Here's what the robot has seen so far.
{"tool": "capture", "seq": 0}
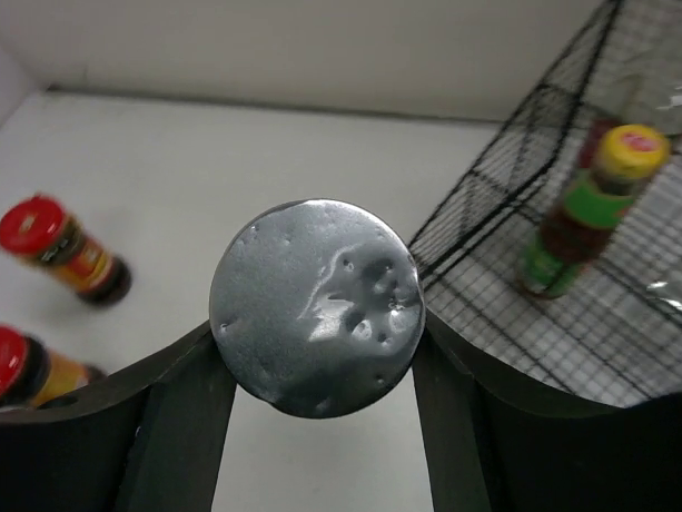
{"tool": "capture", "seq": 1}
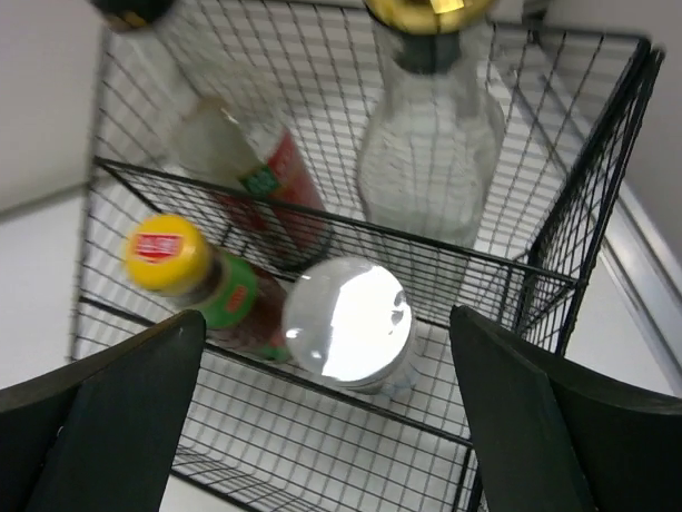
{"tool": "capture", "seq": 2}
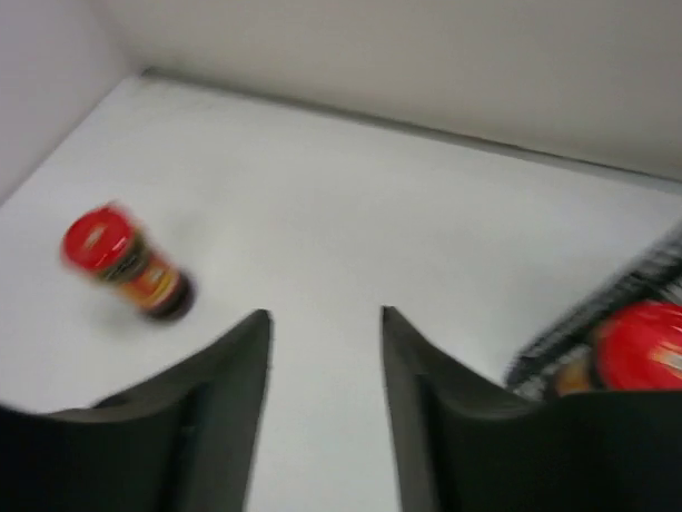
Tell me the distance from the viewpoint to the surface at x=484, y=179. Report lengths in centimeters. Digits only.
49.7
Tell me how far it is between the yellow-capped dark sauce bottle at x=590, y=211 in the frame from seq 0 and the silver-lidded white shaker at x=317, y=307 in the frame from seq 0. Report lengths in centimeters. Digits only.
25.0
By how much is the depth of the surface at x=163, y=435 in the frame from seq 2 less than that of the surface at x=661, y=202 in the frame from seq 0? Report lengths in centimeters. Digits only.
41.9
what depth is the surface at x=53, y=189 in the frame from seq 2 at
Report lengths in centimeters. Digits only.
61.7
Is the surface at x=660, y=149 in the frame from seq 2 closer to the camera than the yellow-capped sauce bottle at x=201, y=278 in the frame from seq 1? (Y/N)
N
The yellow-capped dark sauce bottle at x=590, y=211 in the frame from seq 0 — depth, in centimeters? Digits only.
29.1
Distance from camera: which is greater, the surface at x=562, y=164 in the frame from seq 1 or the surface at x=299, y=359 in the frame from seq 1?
surface at x=562, y=164 in the frame from seq 1
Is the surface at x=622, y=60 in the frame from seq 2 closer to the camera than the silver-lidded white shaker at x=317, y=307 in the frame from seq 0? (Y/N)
N
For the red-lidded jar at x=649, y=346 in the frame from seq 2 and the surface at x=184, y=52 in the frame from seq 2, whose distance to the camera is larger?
surface at x=184, y=52 in the frame from seq 2
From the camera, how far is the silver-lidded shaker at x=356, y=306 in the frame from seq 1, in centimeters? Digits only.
19.2
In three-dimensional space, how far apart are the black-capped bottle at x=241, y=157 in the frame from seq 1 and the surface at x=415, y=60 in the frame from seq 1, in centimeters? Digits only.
11.9
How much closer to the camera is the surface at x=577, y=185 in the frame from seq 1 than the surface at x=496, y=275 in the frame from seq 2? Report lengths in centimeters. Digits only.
20.0
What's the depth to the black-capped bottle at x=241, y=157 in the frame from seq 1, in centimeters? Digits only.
21.6
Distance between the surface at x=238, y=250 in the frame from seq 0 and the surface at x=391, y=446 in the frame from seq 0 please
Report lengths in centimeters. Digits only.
6.3
